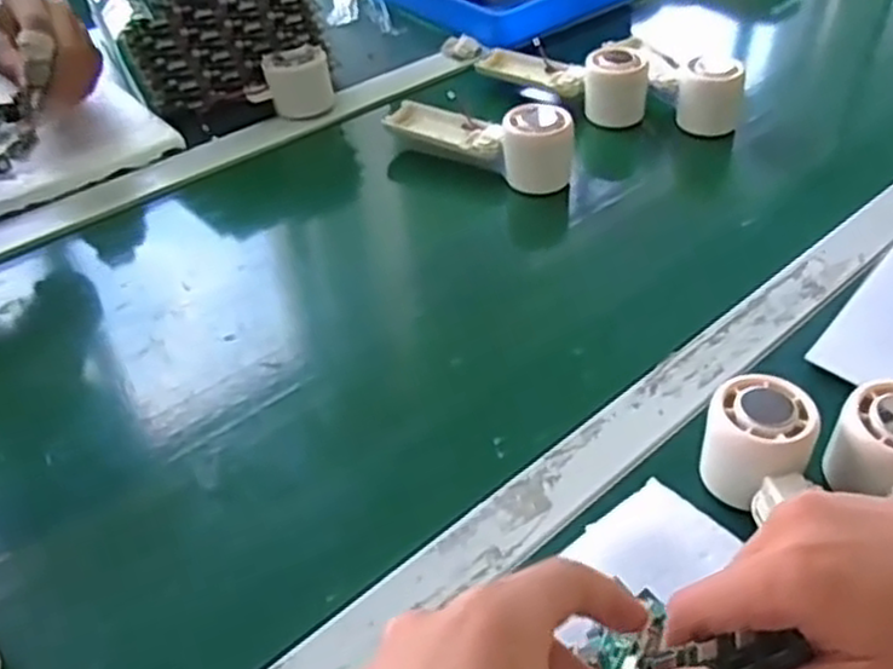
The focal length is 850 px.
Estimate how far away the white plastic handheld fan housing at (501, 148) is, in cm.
71.0
